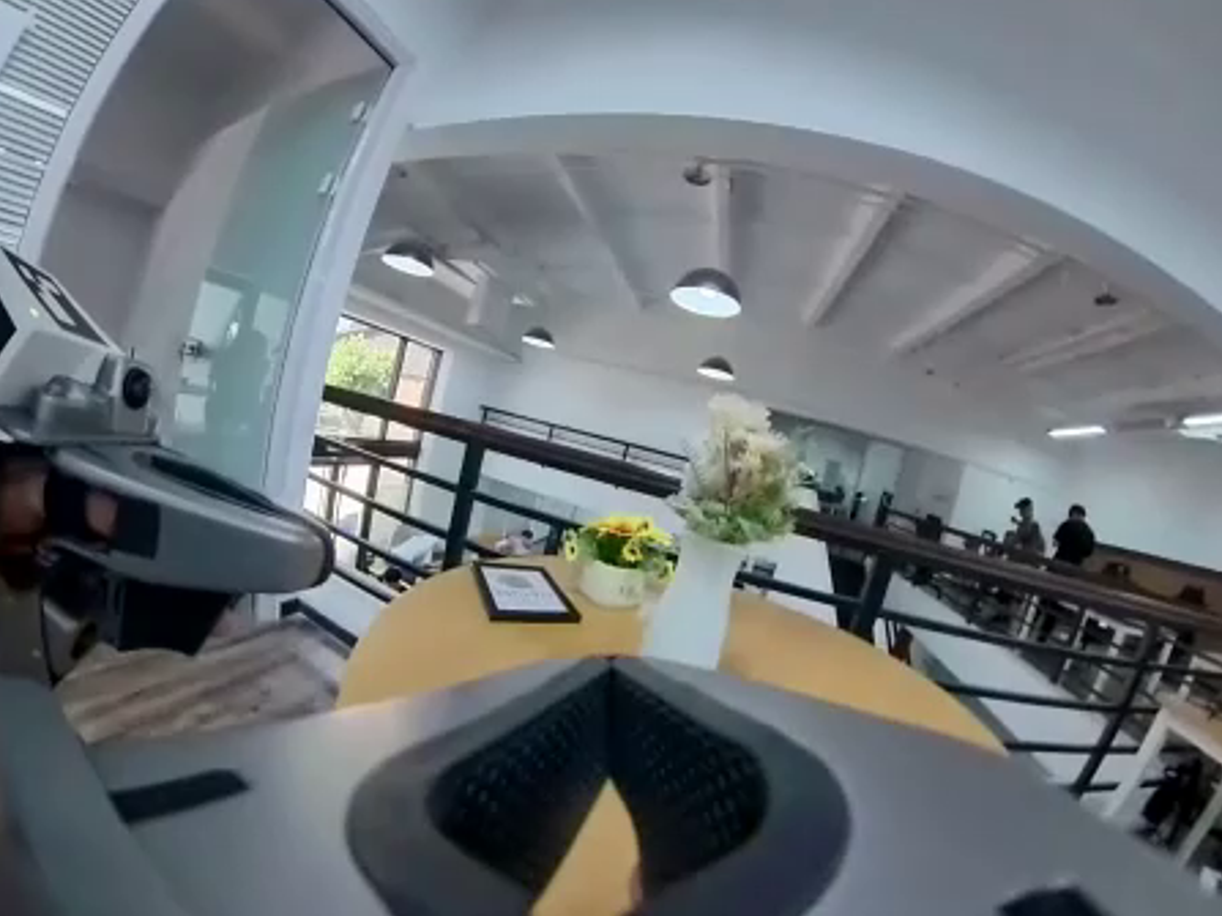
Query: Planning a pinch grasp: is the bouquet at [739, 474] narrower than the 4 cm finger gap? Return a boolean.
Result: false
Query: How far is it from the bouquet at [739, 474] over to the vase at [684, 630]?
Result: That's roughly 16.4 cm.
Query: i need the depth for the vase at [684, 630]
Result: It's 38.3 cm away.
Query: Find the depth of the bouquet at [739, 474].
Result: 35.0 cm, roughly.
